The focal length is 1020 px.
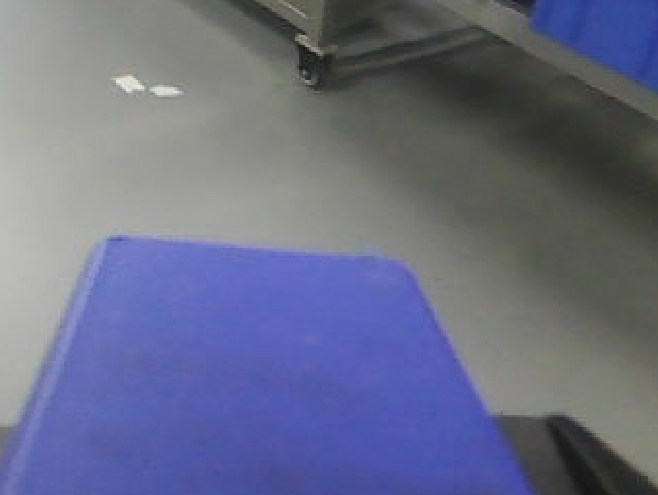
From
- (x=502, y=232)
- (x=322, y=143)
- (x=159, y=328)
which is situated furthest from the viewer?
(x=322, y=143)

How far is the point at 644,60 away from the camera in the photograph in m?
1.630

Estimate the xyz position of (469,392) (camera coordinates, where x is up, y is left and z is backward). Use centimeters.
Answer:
(-1.4, -1.4, -10.2)

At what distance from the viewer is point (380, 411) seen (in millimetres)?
95

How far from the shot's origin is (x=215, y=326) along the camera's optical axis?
4.17 inches

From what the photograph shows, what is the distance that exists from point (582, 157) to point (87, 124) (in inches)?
41.43

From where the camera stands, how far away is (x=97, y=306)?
106mm

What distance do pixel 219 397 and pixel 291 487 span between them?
14 mm

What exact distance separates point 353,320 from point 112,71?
221.1cm

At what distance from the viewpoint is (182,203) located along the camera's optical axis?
1857mm

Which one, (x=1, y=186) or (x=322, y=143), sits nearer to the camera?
(x=1, y=186)

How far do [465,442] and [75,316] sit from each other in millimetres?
49

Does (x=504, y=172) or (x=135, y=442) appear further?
(x=504, y=172)

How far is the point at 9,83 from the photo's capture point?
6.950 ft

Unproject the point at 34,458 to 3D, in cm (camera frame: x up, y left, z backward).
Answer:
(-1.7, 2.4, -8.1)

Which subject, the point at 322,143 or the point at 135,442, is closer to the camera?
the point at 135,442

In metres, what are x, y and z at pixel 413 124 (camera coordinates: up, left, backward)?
(0.270, -0.184, -2.240)

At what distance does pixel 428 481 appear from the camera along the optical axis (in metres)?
0.085

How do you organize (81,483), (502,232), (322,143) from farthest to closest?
(322,143) > (502,232) > (81,483)

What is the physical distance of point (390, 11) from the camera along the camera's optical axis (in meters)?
2.706

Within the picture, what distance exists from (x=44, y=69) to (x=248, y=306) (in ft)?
7.243

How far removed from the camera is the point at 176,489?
0.080 metres

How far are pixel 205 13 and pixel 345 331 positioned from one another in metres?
2.540
